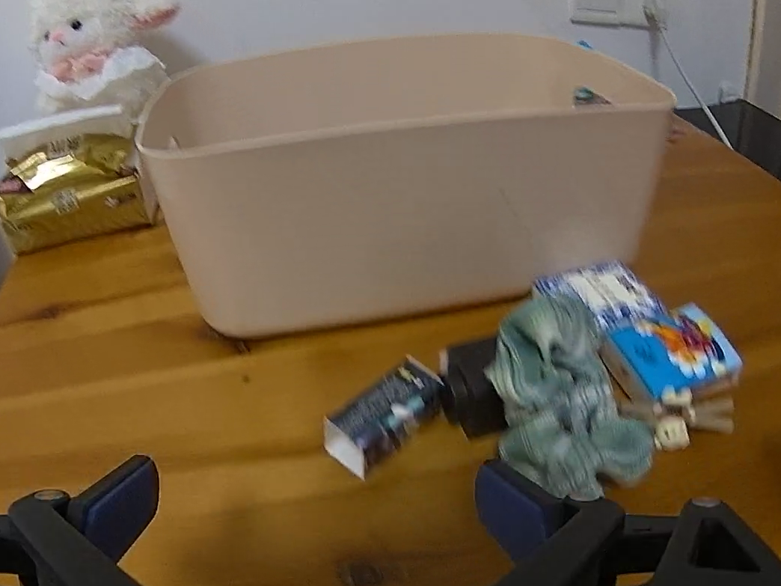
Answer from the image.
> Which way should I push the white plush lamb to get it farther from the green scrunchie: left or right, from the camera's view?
left
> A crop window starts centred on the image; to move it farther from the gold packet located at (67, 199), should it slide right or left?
right
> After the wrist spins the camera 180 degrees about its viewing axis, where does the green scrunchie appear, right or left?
left
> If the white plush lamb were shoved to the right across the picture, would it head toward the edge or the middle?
the middle
